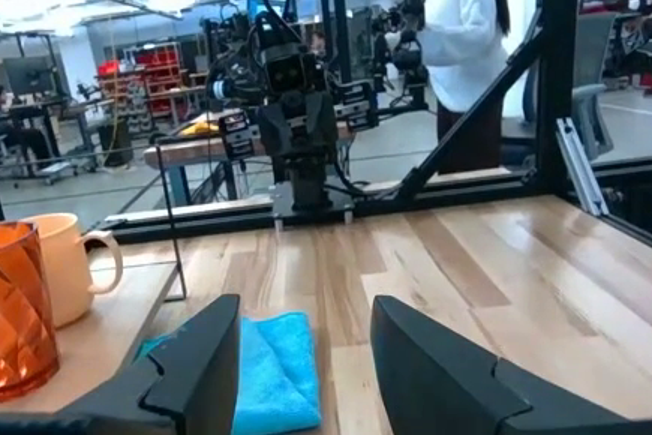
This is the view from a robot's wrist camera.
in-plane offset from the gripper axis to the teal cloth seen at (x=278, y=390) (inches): left 0.2, down 7.0
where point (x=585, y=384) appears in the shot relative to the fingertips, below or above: below
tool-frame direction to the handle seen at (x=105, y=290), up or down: down
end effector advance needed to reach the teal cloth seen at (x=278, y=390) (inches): 8.0
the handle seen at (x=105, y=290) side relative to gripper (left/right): left
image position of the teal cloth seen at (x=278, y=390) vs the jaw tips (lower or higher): lower
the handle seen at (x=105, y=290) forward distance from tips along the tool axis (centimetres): 34.3
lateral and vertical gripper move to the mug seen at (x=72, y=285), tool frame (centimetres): left 19.1, down 13.8
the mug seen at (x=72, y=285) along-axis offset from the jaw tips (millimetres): 301
